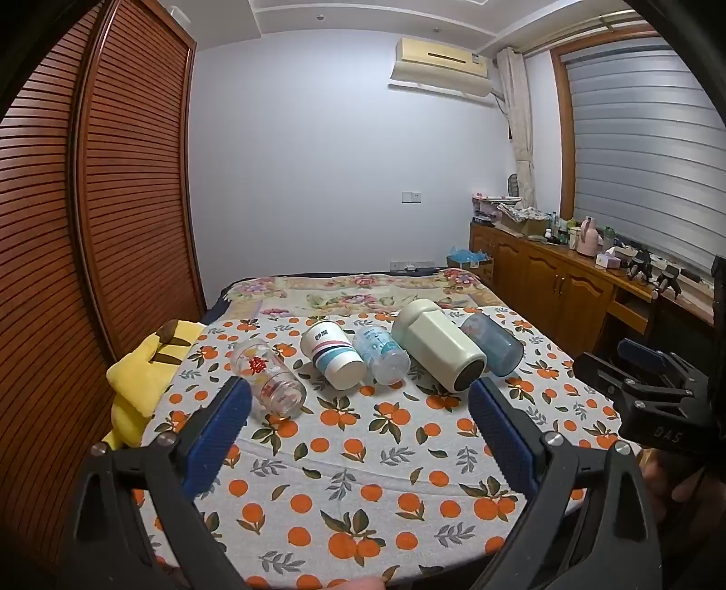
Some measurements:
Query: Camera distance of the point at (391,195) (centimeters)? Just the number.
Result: 224.0
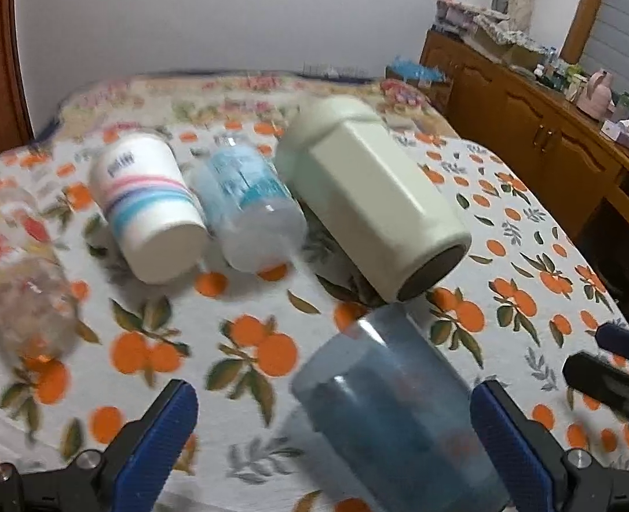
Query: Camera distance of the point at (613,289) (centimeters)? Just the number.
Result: 107.9
